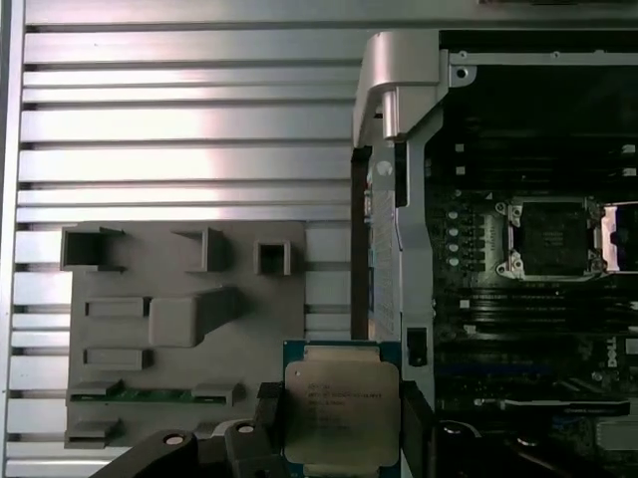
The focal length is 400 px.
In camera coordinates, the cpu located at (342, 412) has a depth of 6in.
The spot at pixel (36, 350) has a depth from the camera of 15in.
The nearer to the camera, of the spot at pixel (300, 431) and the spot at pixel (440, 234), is the spot at pixel (300, 431).
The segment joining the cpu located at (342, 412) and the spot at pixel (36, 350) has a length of 14in.
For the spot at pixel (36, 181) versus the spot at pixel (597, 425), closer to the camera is the spot at pixel (597, 425).
